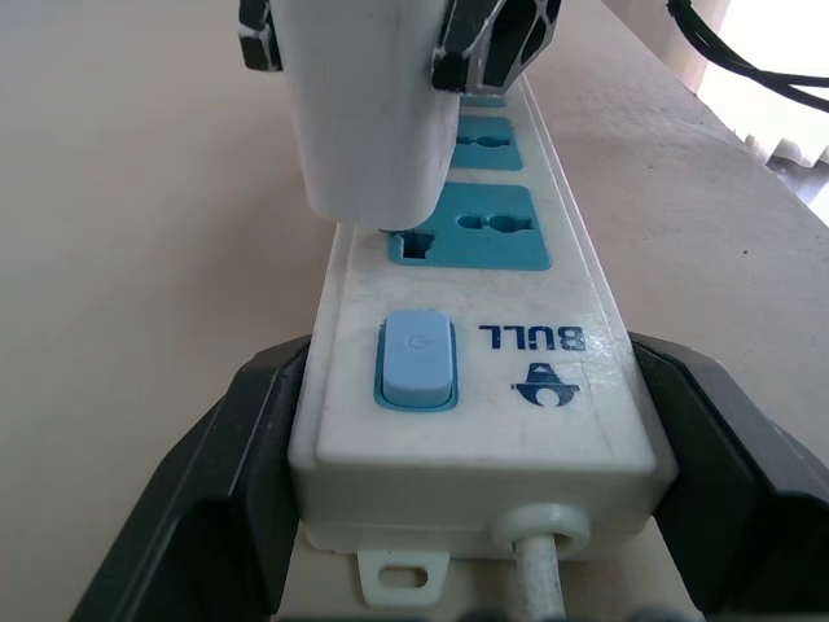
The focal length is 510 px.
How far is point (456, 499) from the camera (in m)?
0.079
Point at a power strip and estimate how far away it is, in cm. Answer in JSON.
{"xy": [545, 443], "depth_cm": 7.4}
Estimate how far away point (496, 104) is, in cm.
16.5
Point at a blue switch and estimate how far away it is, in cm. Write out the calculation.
Location: (416, 349)
Edges: (381, 361), (453, 357)
Span in pixels = √((453 − 381)² + (361 − 357)²) = 72 px
Real span ≈ 1.2 cm
Distance = focal length × real span / span in pixels = 510 × 1.2 / 72 = 8.5 cm
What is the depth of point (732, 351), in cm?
13.6
